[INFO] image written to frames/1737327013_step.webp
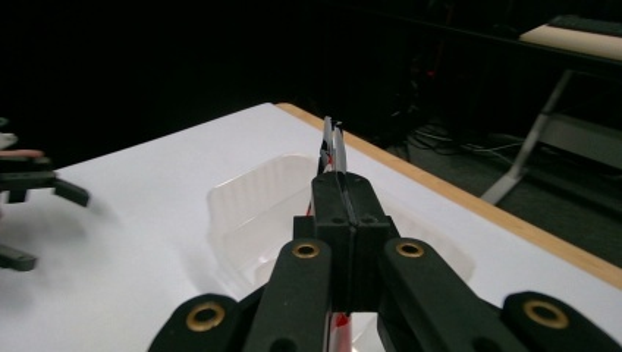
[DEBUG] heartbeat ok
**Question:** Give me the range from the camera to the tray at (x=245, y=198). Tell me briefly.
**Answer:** It's about 362 mm away.

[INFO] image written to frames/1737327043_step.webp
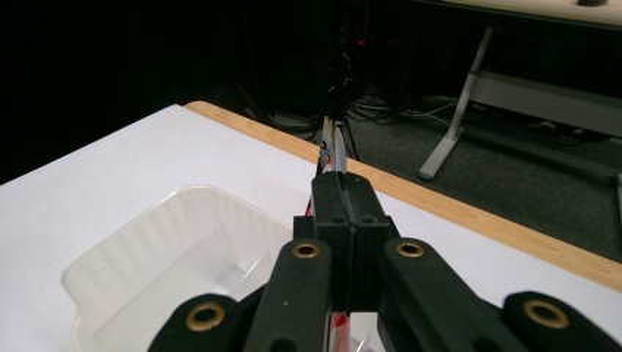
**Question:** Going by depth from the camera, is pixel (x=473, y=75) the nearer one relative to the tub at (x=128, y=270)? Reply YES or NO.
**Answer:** NO.

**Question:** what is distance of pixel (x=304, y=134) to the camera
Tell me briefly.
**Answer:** Maybe 1708 mm.

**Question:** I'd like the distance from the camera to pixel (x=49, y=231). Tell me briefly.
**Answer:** Pixel (x=49, y=231) sits about 359 mm away.

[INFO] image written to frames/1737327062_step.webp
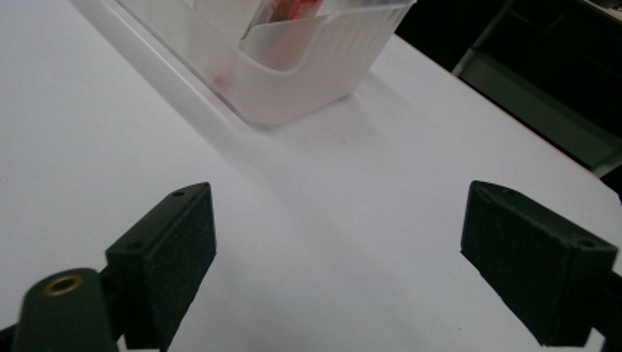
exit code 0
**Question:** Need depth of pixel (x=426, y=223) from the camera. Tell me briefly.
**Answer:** It's 224 mm away.

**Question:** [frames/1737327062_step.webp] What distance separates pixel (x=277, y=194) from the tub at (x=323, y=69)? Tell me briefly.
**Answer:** approx 87 mm

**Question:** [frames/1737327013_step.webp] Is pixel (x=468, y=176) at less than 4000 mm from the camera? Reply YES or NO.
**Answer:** YES.

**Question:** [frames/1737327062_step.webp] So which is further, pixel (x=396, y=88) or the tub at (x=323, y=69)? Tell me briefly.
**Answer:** I'd go with pixel (x=396, y=88).

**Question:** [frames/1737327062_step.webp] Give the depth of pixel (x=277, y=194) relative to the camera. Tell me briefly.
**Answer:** I'd estimate 197 mm.

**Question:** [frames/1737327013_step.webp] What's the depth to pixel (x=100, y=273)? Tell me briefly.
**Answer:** The depth is 346 mm.

